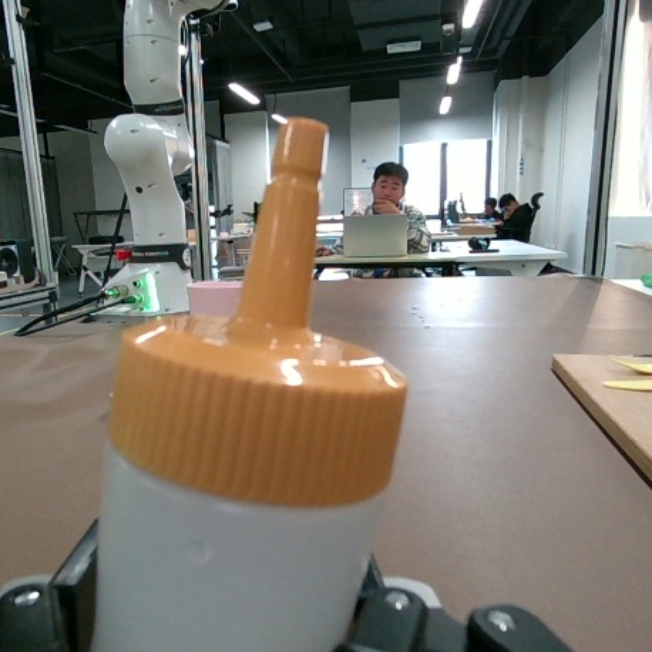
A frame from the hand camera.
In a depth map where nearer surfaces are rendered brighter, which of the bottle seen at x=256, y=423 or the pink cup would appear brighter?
the bottle

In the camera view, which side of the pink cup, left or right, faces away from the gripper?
left

